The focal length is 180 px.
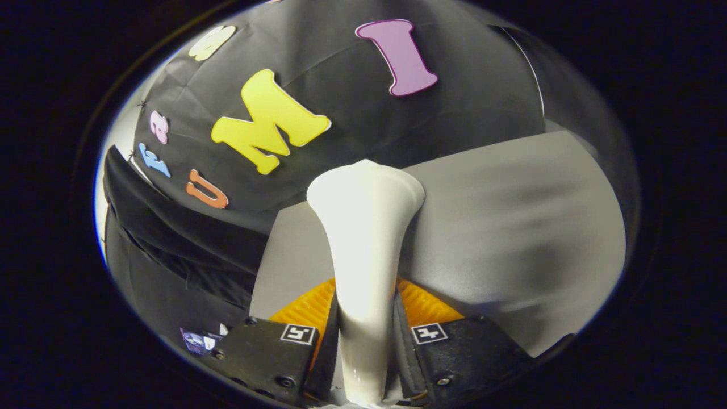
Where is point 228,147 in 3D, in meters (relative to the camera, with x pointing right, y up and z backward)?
(-0.526, 0.256, -0.493)

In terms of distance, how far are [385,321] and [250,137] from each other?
64.7 cm

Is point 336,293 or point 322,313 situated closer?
point 322,313

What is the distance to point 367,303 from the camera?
0.096m

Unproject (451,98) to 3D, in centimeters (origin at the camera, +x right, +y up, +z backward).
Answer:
(25.0, 37.4, -41.1)

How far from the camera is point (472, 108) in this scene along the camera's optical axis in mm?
421

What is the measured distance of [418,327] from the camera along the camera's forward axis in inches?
2.49

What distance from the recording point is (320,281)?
7.00 inches

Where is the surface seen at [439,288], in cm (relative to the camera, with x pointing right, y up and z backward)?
(5.3, -6.9, -11.6)

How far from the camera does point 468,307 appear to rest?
0.313ft

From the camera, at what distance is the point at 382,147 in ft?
1.868

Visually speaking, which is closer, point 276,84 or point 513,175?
point 513,175

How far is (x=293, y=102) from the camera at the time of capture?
1.292 ft

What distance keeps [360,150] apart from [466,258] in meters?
0.526

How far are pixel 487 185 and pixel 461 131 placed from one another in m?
0.500

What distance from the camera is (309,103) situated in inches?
16.15

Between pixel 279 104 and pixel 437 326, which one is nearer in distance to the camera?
pixel 437 326

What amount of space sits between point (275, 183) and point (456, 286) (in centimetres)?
74.5

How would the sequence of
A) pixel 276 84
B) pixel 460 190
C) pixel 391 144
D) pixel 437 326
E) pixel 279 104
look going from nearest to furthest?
1. pixel 437 326
2. pixel 460 190
3. pixel 276 84
4. pixel 279 104
5. pixel 391 144

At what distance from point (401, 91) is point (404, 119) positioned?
0.105 metres

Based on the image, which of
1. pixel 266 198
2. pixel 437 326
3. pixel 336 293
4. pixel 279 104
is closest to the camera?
pixel 437 326

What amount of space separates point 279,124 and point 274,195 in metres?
0.410

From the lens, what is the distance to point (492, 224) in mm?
120
